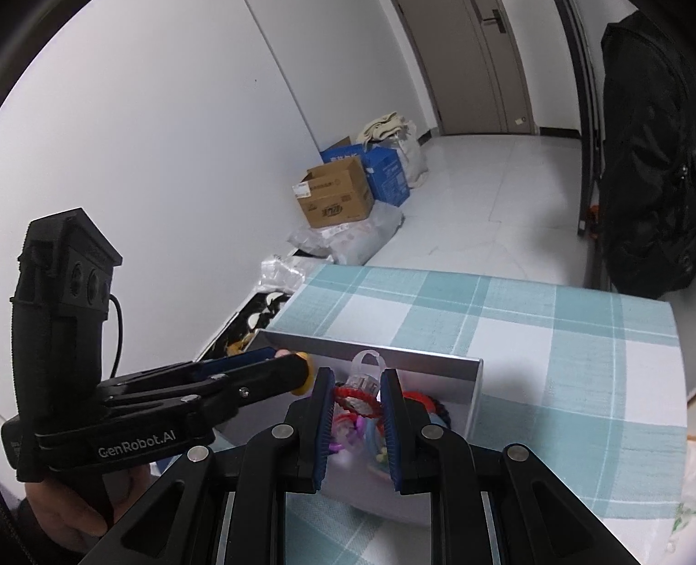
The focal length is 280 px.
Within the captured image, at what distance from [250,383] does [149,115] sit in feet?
3.335

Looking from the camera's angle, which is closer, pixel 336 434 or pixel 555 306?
pixel 336 434

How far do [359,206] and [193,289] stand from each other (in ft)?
2.282

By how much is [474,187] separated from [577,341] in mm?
1316

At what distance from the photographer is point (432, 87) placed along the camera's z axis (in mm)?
1872

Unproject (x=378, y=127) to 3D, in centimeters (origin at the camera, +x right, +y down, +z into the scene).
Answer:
(14.1, -76.1, 123.2)

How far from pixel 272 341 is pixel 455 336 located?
16.1 centimetres

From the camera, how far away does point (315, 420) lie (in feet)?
0.265

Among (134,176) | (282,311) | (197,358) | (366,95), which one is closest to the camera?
(282,311)

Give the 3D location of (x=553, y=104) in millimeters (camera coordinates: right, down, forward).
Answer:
(1506, -1387, 1370)

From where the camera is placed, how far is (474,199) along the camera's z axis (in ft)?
3.939

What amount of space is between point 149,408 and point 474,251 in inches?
40.34

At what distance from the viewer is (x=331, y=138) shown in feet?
4.316

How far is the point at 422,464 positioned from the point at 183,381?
0.495 feet

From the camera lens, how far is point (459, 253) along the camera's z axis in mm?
960

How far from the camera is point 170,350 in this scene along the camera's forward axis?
2.780ft

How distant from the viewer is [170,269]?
2.722 ft

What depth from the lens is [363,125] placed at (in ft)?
4.906

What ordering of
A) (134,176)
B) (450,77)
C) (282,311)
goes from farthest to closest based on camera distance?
1. (450,77)
2. (134,176)
3. (282,311)

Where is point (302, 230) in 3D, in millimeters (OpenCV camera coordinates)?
(-196, -227, 1206)

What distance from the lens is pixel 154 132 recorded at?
0.676 m

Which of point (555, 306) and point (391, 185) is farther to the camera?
point (391, 185)

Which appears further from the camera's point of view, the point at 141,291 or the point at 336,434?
the point at 141,291
